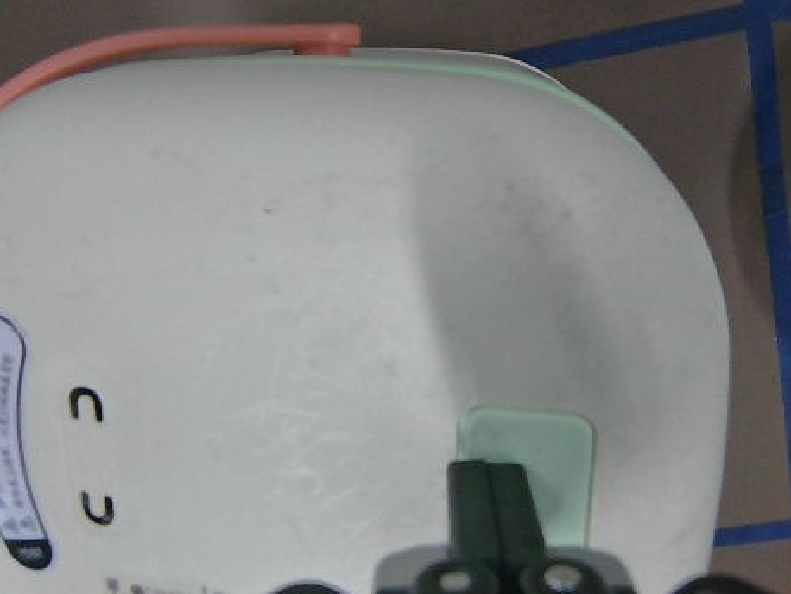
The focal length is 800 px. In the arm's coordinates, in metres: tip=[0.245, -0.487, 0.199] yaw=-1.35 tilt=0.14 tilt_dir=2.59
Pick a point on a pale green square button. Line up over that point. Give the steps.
Pale green square button: at (556, 458)
Where the gripper would land: (500, 268)
Gap right in the image: about 0.014 m
Gap up in the image: about 0.010 m, after correcting for the viewing angle (in raw pixels, the point is below the landing spot)
Image right, in the arm's axes = (cos(yaw), sin(yaw)) = (cos(-1.35), sin(-1.35)) = (0.219, -0.976)
Image up, in the arm's axes = (-sin(yaw), cos(yaw)) = (0.976, 0.219)
Move = gap right * image right + gap up * image up = 0.014 * (0.219, -0.976) + 0.010 * (0.976, 0.219) = (0.013, -0.011) m
New position = tip + move = (0.245, -0.487) + (0.013, -0.011) = (0.258, -0.498) m
Distance to move = sqrt(0.013^2 + (-0.011)^2) = 0.017 m
Lined up already (within 0.02 m)? 0.017 < 0.02, so yes
